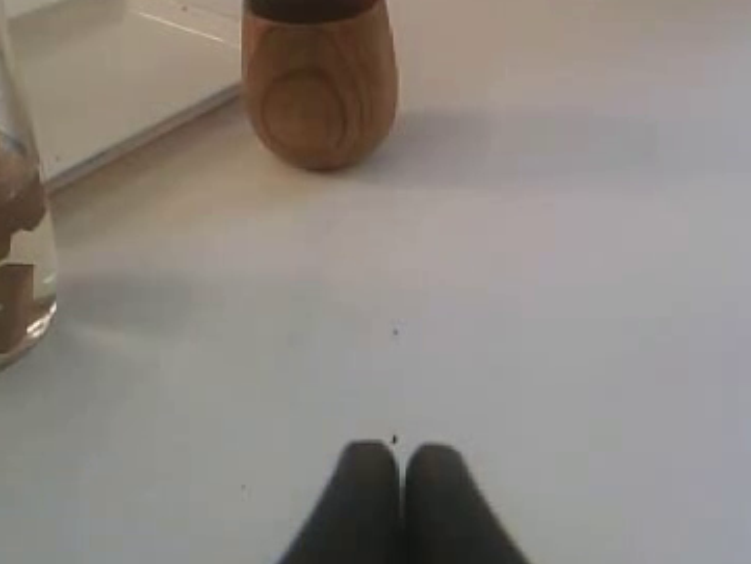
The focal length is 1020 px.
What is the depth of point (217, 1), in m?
0.690
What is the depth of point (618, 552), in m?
0.306
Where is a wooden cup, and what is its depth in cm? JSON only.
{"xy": [317, 38], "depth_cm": 45.7}
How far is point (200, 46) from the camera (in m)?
0.628
